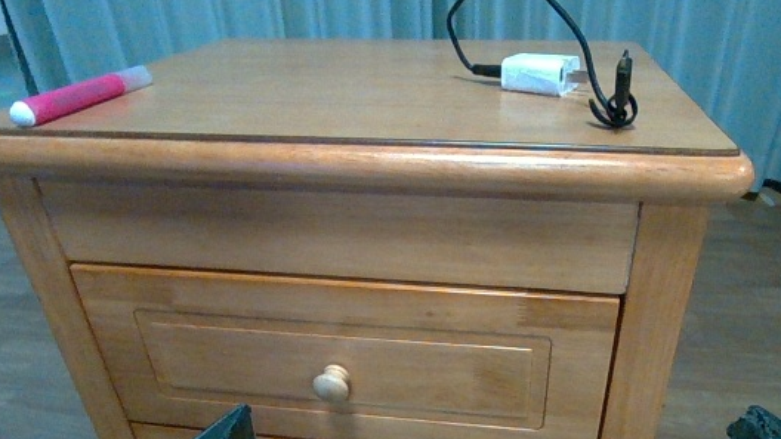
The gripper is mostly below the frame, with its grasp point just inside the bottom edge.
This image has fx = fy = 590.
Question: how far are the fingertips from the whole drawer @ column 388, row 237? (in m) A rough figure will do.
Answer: 0.26 metres

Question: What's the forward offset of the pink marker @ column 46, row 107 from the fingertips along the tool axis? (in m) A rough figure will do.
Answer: 0.29 metres

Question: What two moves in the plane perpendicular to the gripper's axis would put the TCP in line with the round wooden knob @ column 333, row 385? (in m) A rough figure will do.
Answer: 0.08 metres to the left, 0.18 metres down

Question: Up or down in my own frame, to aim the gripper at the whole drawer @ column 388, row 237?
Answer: Down

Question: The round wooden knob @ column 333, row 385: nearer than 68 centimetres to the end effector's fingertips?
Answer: Yes

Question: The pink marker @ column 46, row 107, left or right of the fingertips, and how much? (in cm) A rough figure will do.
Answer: 25 centimetres to the left

